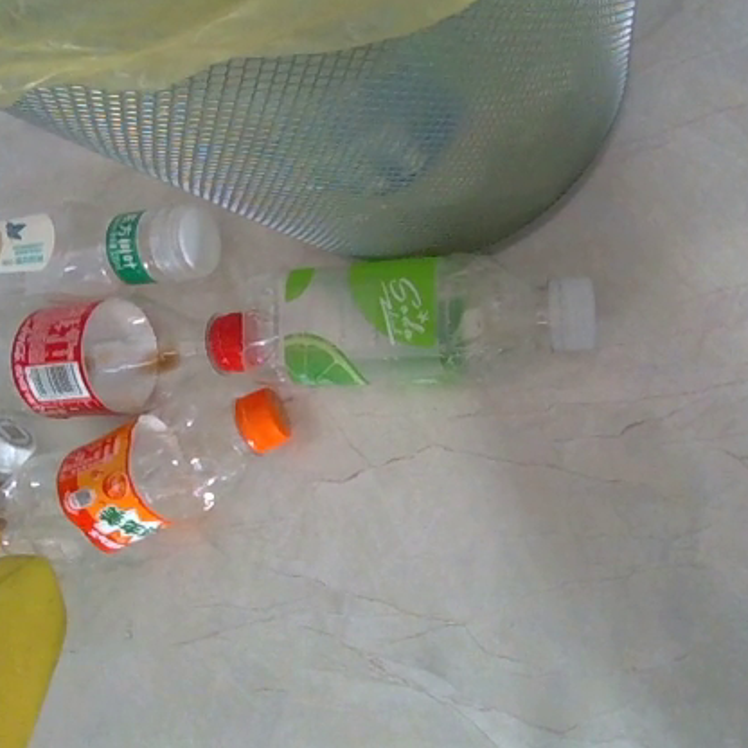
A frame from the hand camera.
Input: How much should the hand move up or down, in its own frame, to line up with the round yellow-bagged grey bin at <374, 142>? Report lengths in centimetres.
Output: Shift 3 centimetres up.
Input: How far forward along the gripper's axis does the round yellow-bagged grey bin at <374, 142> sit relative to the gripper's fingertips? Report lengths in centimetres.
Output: About 13 centimetres, forward only.
